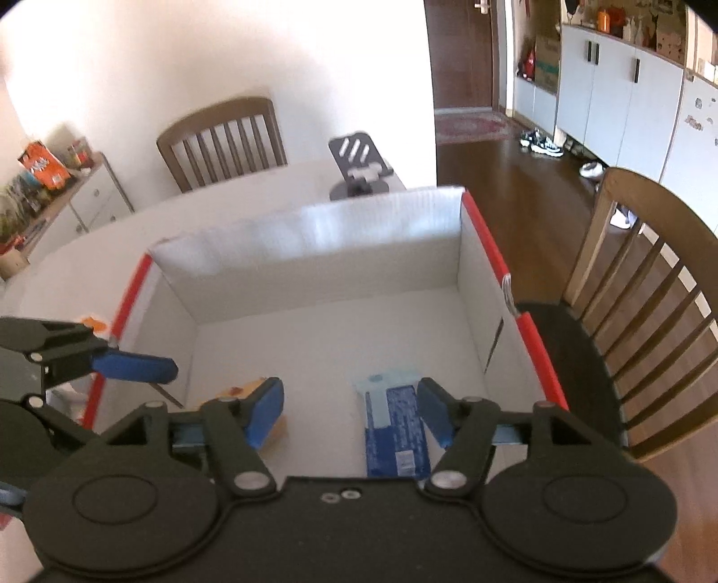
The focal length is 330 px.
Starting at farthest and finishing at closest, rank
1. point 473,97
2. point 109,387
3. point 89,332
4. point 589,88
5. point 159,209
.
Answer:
1. point 473,97
2. point 589,88
3. point 159,209
4. point 109,387
5. point 89,332

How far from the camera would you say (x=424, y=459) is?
0.205 meters

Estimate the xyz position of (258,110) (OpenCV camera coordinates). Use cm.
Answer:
(-30.6, -64.6, 93.7)

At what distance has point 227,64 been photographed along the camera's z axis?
849 mm

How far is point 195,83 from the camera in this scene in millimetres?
874

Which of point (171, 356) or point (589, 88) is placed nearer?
point (171, 356)

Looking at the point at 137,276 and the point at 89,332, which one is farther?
the point at 137,276

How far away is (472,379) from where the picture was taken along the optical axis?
0.825ft

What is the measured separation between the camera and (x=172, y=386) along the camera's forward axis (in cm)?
26.2

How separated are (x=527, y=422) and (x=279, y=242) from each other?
0.766 ft

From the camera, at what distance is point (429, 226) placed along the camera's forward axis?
0.854 ft

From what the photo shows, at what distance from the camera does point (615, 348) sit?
0.500 metres

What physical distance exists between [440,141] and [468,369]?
227.5cm

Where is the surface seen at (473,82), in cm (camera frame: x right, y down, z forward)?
(105.4, -193.1, 226.5)

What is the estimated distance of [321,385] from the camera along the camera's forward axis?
0.271 m

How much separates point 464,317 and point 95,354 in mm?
282

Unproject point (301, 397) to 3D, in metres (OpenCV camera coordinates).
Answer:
(-0.041, 0.075, 0.266)

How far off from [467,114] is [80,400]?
302.9 cm

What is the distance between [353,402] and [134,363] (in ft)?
0.540

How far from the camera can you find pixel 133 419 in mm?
73

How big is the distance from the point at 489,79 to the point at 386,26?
2090 mm

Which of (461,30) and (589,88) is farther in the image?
(461,30)

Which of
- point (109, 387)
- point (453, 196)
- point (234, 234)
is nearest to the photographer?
point (109, 387)
